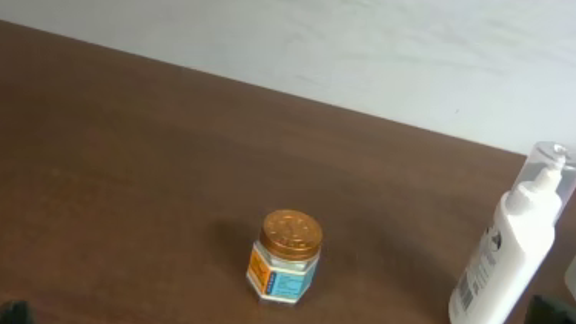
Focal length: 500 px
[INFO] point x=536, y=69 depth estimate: 23.1 in
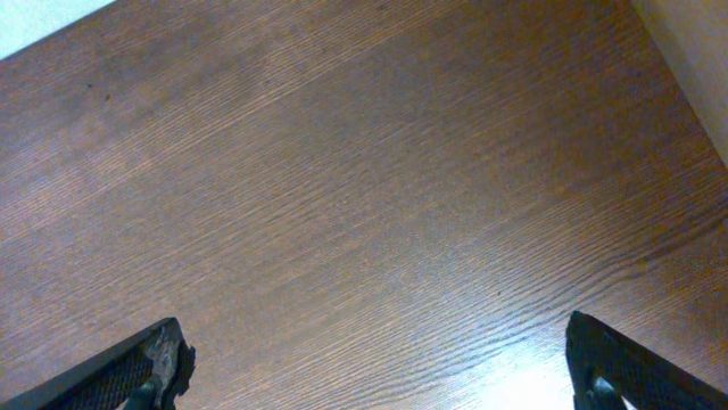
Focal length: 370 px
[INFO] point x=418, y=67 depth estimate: 12.5 in
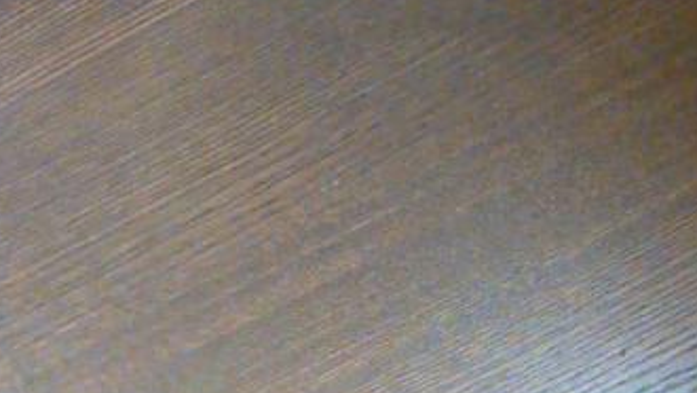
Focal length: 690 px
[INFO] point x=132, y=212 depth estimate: 12.4 in
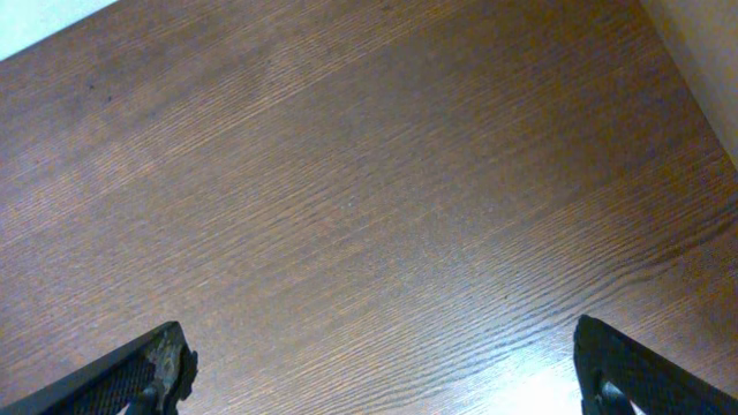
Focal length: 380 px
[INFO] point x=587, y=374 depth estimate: 3.2 in
